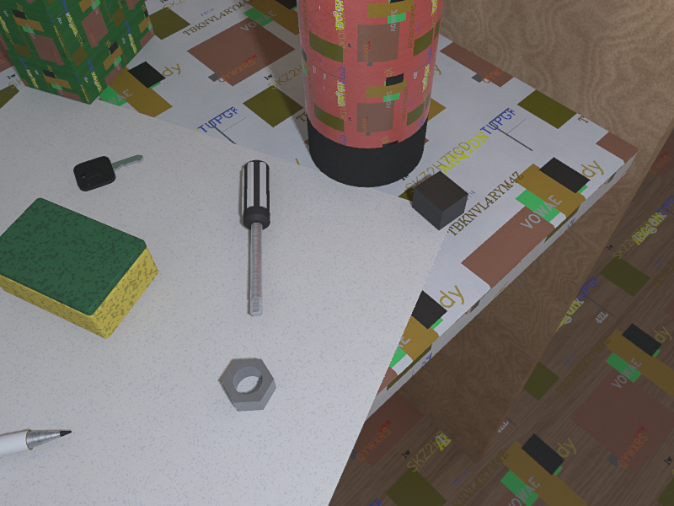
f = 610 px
Q: Looking at the block at x=439, y=200, how wide is it?
A: 3.5 centimetres
Q: how wide is the nut at x=244, y=372, more than 1 centimetre?
A: yes
Q: dist the nut at x=244, y=372 to the key at x=100, y=171?
A: 20.4 centimetres
